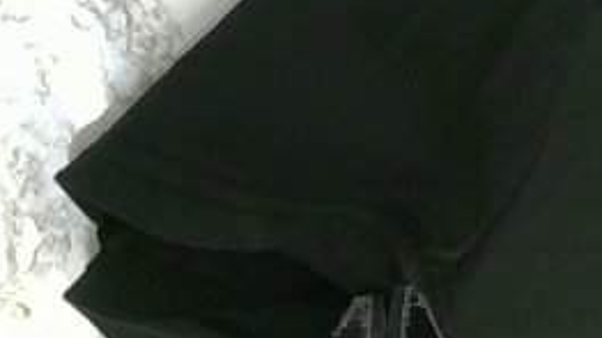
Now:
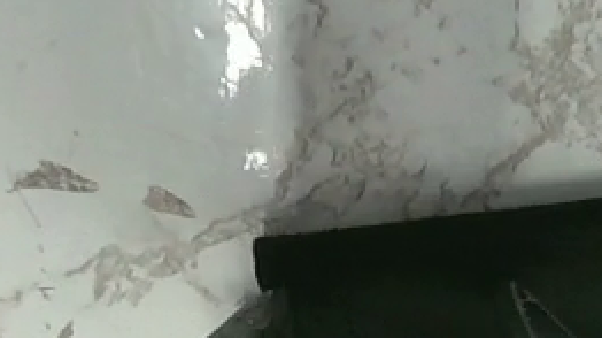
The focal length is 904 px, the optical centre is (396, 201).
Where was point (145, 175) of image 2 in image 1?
out of view
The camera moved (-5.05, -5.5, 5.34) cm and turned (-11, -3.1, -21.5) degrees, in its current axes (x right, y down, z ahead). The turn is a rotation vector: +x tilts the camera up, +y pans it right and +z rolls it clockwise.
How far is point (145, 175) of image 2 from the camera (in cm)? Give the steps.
In image 1: out of view, so can't triangulate
Depth ~ 15.7 cm
